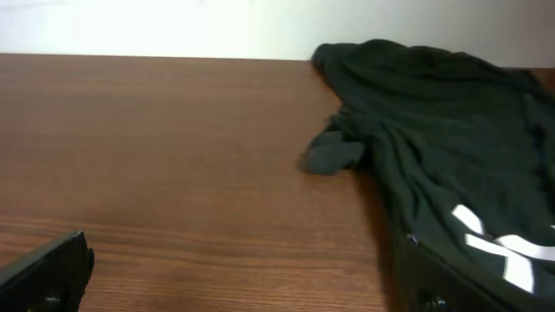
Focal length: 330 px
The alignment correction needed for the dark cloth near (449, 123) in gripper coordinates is 25.2 cm right and 9.0 cm down.
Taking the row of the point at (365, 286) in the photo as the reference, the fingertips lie above it.
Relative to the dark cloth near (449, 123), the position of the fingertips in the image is lower.
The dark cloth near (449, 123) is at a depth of 40.1 cm.
